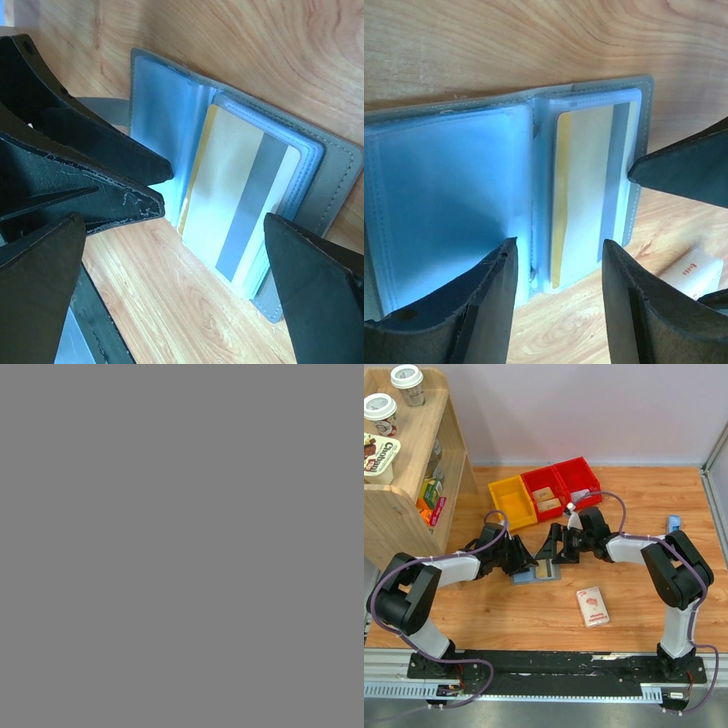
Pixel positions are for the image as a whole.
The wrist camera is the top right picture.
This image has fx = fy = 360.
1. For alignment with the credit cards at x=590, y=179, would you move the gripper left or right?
Right.
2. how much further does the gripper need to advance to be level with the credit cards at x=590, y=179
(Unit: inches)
1.3 inches.
